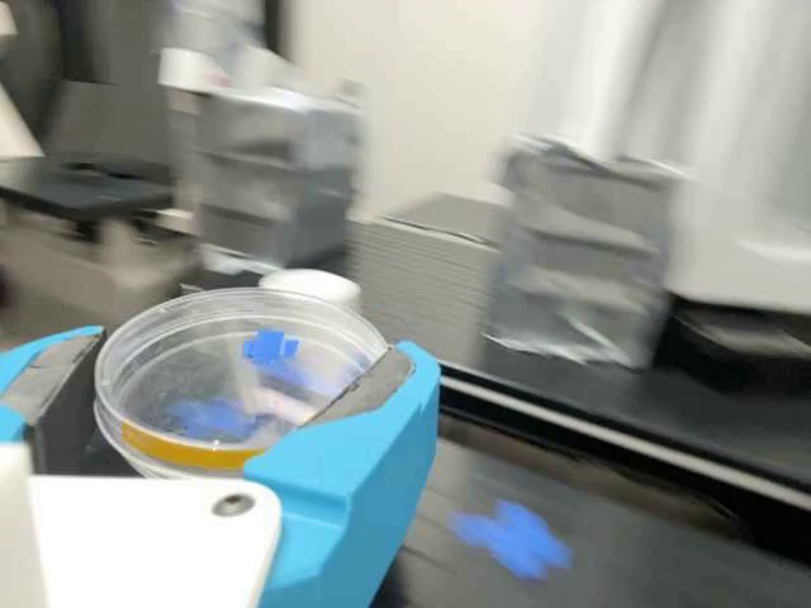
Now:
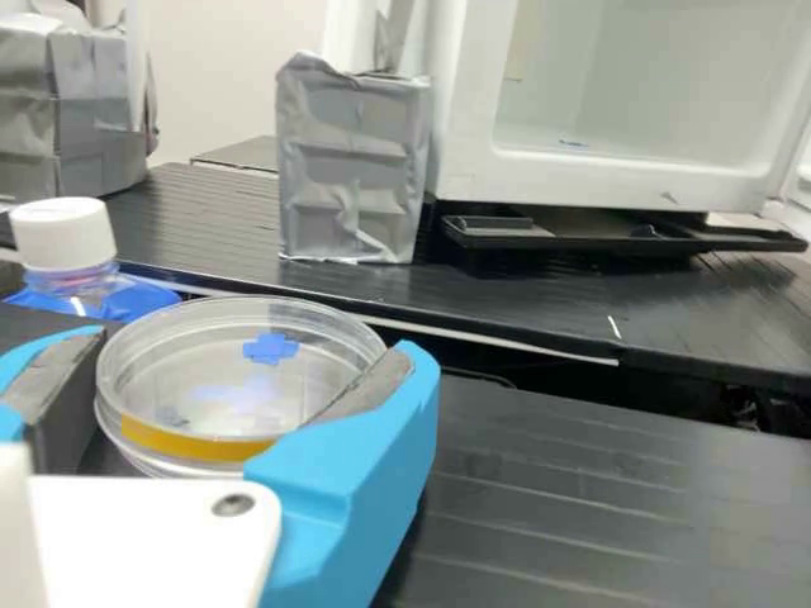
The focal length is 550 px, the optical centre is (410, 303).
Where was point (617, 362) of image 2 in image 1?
out of view
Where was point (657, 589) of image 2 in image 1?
out of view
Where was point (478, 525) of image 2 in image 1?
out of view
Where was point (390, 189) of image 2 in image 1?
[623, 282]
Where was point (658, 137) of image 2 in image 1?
out of view
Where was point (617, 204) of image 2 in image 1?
out of view
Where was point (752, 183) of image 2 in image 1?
out of view
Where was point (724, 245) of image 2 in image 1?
out of view
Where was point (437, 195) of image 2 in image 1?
[672, 291]
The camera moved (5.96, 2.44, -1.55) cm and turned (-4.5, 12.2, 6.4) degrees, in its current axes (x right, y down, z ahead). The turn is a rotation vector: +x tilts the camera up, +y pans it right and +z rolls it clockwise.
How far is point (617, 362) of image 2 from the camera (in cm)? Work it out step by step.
Same point in image 1: out of view, so can't triangulate
Depth by eye: about 28.8 cm
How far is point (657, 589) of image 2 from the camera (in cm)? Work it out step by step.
Same point in image 1: out of view, so can't triangulate
Depth by eye: about 14.1 cm
